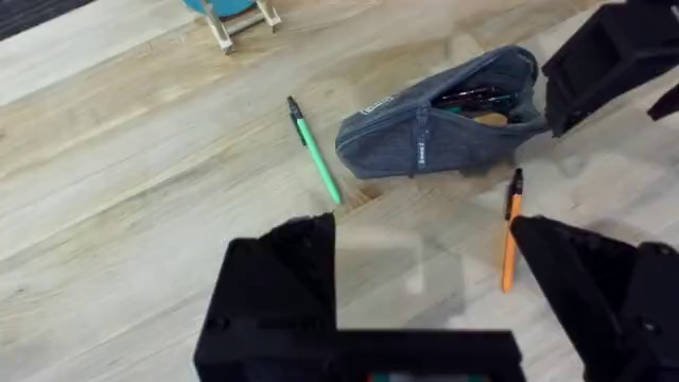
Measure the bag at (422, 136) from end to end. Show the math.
Real size ~ 23.0 cm
Edges: (349, 168), (533, 90)
Size in pixels = sqrt((533 - 349)**2 + (168 - 90)**2) = 200 px
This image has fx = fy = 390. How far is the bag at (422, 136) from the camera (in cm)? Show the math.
Distance from the camera = focal length * real size / size in pixels = 390 * 23.0 / 200 = 44.9 cm
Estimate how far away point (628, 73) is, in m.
0.216
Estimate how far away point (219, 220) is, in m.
0.452
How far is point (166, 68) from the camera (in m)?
0.492
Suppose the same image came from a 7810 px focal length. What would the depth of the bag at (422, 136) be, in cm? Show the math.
Distance from the camera = focal length * real size / size in pixels = 7810 * 23.0 / 200 = 898.1 cm
